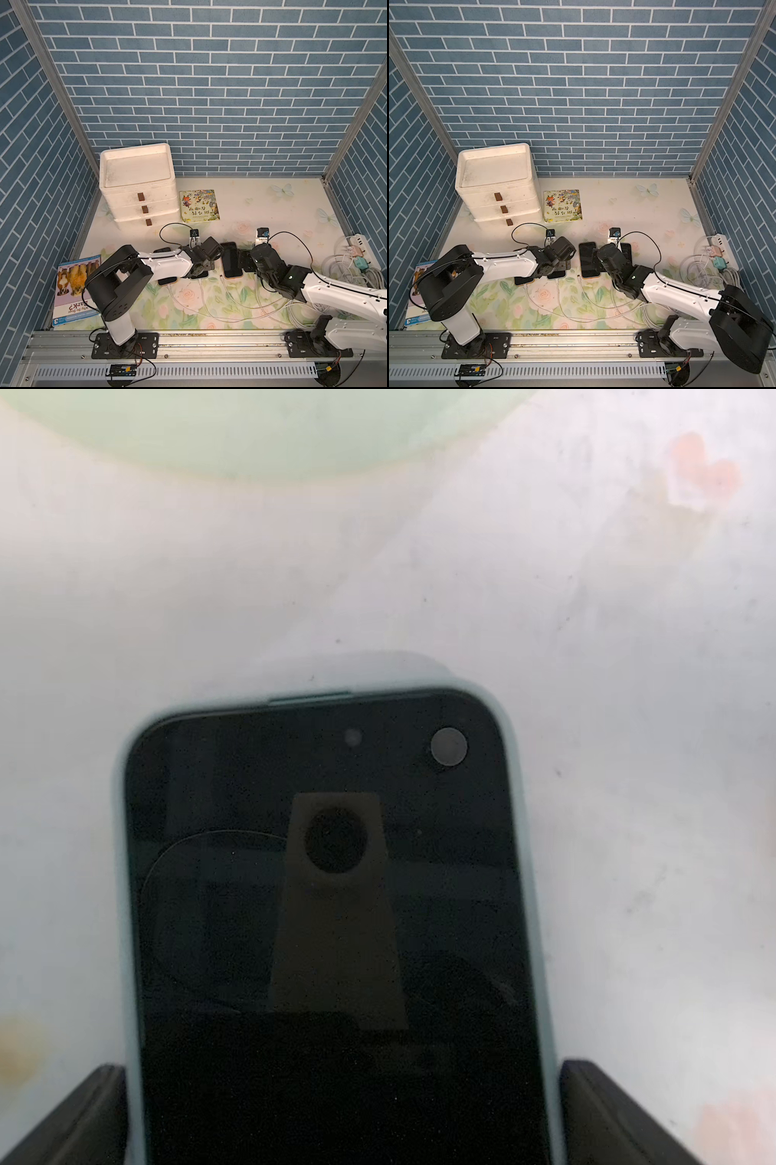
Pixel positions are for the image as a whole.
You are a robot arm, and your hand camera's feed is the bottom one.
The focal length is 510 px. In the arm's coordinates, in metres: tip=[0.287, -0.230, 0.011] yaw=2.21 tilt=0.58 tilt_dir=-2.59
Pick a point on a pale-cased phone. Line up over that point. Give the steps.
Pale-cased phone: at (334, 924)
Where the gripper would land: (343, 1071)
Error right in the picture ≈ -0.002 m
Error up in the picture ≈ 0.025 m
Picture right, in the arm's axes = (cos(yaw), sin(yaw)) = (cos(2.21), sin(2.21)) = (-0.597, 0.803)
Picture up, in the arm's axes = (-sin(yaw), cos(yaw)) = (-0.803, -0.597)
Move = error right * picture right + error up * picture up = -0.002 * (-0.597, 0.803) + 0.025 * (-0.803, -0.597) = (-0.019, -0.017) m
Goal = tip + move = (0.287, -0.230) + (-0.019, -0.017) = (0.268, -0.247) m
Distance to move = sqrt((-0.019)^2 + (-0.017)^2) = 0.025 m
Lined up before moving (within 0.02 m)? 0.025 >= 0.02, so no
